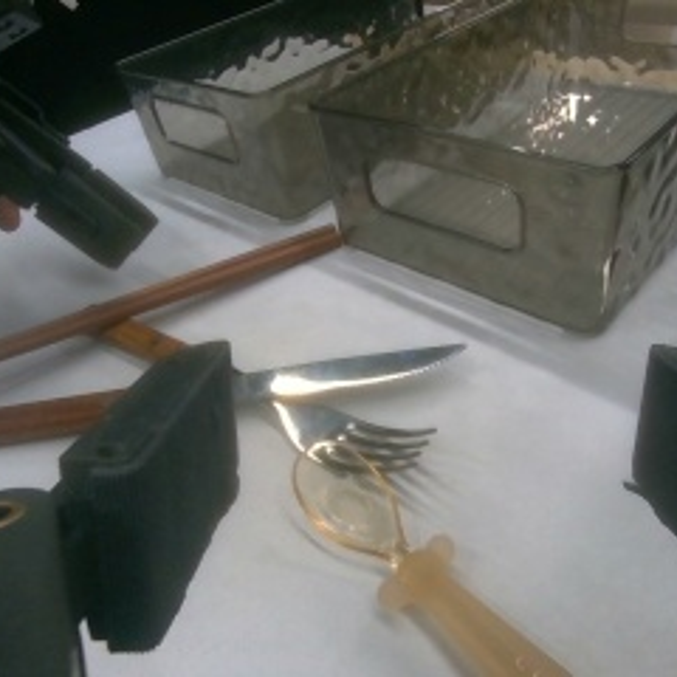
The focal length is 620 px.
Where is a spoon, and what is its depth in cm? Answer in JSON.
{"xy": [345, 500], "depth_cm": 21.1}
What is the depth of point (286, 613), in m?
0.18
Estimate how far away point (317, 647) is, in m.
0.17
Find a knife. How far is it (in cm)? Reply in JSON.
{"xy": [46, 418], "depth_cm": 24.6}
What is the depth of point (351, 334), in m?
0.28
